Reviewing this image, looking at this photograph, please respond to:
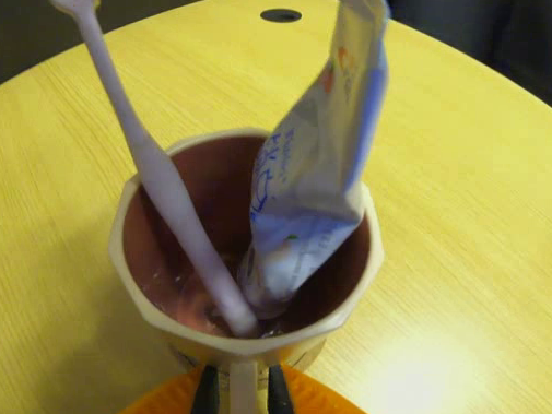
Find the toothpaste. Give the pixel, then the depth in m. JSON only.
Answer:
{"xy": [319, 163], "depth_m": 0.081}

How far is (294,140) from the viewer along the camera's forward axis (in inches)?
3.61

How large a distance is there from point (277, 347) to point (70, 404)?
0.474 feet

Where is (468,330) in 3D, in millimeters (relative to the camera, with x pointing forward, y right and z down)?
(177, 118, 83)

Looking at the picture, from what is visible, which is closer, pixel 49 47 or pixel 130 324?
pixel 130 324

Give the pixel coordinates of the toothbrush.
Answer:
(133, 142)

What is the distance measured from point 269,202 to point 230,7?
0.439 meters

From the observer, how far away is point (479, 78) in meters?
0.343

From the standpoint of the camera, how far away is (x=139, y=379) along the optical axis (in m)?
0.150

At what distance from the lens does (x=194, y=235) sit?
112mm

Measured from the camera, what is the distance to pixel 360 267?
0.318ft

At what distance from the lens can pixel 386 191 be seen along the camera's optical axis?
0.232 metres

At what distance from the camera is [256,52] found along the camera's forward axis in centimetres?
33.1

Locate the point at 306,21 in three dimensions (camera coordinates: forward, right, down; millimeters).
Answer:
(389, 44, -269)

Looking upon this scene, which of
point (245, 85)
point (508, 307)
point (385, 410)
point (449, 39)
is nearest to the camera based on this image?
point (385, 410)

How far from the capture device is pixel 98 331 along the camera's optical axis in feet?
0.537

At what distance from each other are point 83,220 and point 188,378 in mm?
143

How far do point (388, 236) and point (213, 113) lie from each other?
0.172m

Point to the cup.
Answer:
(203,336)

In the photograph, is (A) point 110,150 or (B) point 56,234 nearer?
(B) point 56,234
